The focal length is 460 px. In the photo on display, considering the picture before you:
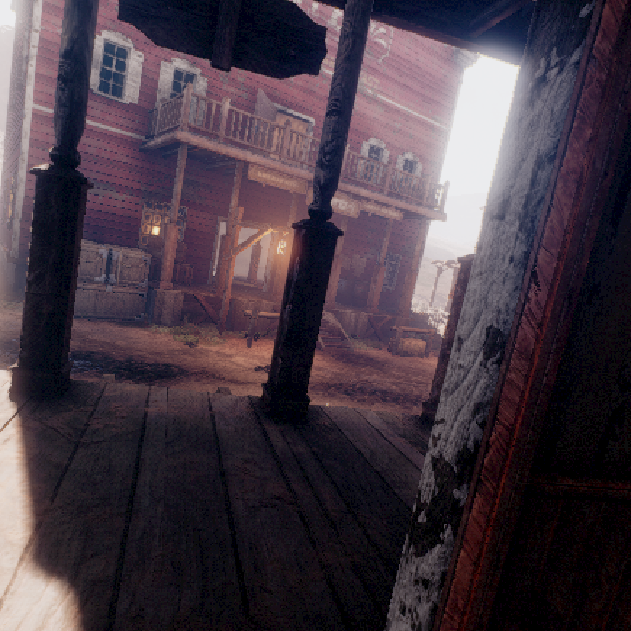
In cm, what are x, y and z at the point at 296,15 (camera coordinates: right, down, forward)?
(-18, -266, 420)

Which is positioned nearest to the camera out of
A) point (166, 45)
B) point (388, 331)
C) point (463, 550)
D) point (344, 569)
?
point (463, 550)

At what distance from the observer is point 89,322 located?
10659mm

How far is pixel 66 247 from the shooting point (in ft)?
10.7

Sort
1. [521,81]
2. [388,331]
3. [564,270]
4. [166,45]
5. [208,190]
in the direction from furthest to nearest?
[388,331] → [208,190] → [166,45] → [521,81] → [564,270]

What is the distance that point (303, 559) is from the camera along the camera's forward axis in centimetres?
209

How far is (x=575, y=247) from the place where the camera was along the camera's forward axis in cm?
123

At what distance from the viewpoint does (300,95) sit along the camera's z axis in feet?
53.6

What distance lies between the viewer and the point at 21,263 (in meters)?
12.1

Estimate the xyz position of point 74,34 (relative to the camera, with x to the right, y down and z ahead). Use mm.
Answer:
(-1660, -1925, 3107)

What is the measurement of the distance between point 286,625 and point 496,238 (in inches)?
60.3

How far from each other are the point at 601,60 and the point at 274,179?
12.1m

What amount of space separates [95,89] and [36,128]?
1.91 meters

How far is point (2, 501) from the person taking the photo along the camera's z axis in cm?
202

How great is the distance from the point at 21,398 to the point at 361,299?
51.1 ft

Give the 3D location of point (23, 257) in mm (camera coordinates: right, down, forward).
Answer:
(-8043, -1579, 12163)

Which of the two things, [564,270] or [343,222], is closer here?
[564,270]

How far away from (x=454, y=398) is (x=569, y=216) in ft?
1.97

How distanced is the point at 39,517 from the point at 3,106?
184 ft

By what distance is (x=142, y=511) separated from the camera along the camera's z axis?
7.10 feet

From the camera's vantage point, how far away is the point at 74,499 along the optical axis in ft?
7.02

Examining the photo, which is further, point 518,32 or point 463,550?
point 518,32

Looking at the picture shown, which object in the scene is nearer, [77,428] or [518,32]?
[77,428]
